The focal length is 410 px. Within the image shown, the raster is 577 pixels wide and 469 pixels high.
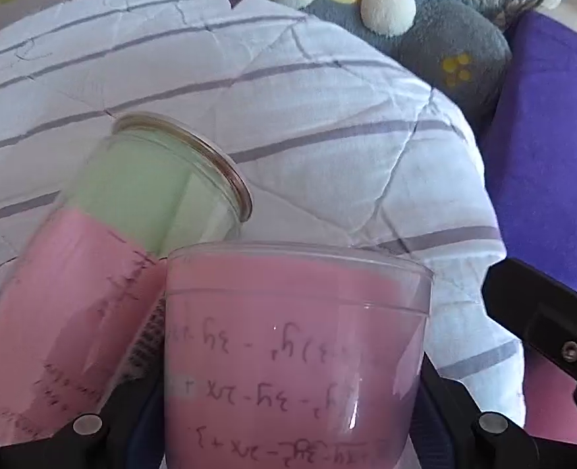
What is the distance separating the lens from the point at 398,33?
61.1 cm

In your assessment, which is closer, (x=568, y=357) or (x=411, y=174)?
(x=568, y=357)

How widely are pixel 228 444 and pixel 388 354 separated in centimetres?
3.7

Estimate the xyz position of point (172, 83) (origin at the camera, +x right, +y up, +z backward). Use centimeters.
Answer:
(-7.2, 9.3, -23.2)

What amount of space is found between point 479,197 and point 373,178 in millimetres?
61

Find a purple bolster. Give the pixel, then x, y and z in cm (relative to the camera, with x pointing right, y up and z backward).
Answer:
(540, 136), at (29.9, 11.8, -40.5)

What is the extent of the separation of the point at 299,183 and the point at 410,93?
3.93 inches

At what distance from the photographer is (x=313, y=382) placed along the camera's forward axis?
2.84 inches

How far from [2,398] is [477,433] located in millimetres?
120

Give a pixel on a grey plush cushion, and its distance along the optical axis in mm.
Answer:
[375,4], 592 mm

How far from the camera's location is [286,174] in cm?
19.6

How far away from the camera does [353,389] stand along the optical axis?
2.88 inches

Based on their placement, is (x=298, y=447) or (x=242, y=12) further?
(x=242, y=12)

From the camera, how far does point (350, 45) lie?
0.834ft

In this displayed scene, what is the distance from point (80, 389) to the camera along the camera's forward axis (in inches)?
3.75

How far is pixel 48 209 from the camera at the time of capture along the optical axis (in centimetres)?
19.0

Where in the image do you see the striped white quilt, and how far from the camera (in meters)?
(191, 83), 0.231 meters

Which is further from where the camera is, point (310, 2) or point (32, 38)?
point (310, 2)

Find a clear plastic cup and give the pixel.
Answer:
[290,399]

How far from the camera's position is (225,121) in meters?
0.214

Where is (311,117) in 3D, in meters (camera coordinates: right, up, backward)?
(0.013, 0.063, -0.213)
